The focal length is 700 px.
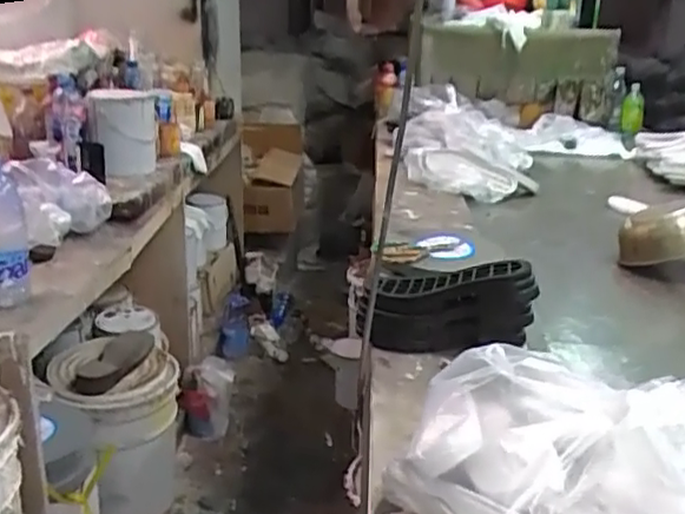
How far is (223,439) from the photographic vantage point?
1.930 m

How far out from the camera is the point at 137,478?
1507 mm

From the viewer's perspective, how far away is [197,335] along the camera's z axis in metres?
2.217

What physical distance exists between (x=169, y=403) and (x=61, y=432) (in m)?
0.274

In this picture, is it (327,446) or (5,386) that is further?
(327,446)

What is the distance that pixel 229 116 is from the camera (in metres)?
1.881

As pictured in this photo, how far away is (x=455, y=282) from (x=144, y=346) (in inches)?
35.08

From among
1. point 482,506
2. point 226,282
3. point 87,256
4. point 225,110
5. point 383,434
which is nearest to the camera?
point 482,506

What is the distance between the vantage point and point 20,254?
1.093 m

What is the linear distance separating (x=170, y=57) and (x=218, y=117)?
0.308 meters

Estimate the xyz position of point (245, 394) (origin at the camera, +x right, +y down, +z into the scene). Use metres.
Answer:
(-0.308, 0.439, 2.261)

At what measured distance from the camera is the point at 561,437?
0.524 meters

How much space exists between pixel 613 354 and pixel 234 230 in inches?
60.21

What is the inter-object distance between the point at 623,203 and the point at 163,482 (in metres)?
1.435

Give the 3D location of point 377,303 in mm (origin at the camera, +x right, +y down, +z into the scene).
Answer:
(49, 64, 960)

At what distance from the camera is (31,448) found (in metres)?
1.054

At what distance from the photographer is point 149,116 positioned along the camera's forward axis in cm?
161.1

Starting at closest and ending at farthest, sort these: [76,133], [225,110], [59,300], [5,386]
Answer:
1. [5,386]
2. [59,300]
3. [76,133]
4. [225,110]

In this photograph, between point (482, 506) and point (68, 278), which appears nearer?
point (482, 506)

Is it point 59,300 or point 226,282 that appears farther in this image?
point 226,282

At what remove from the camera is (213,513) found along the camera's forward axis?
1670mm

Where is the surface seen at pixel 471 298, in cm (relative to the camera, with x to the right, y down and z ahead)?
(17.3, 5.6, 94.1)

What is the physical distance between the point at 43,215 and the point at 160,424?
0.499 meters
